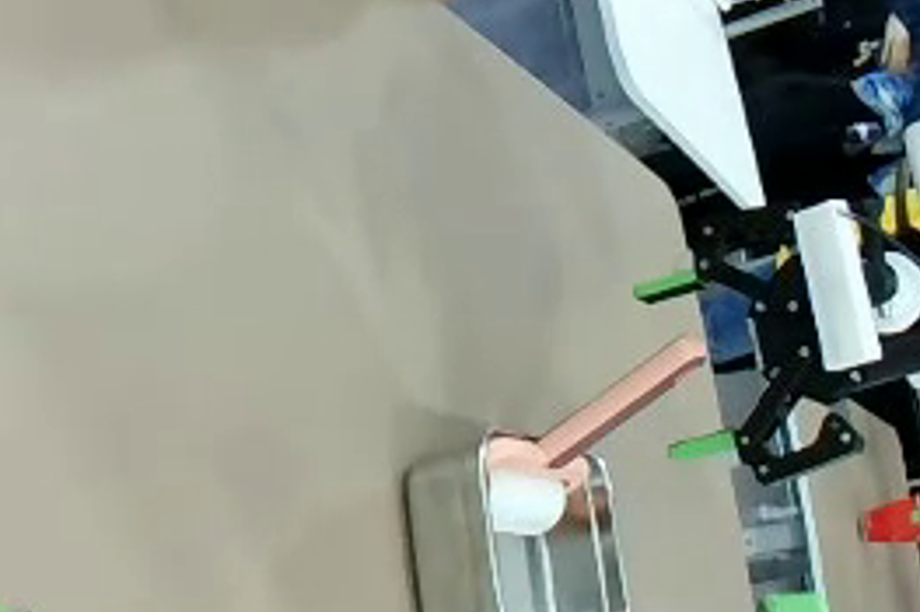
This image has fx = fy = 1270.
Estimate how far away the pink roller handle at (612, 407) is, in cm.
74.5
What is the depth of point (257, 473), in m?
0.58
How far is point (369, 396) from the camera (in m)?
0.68
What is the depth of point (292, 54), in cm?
70.9
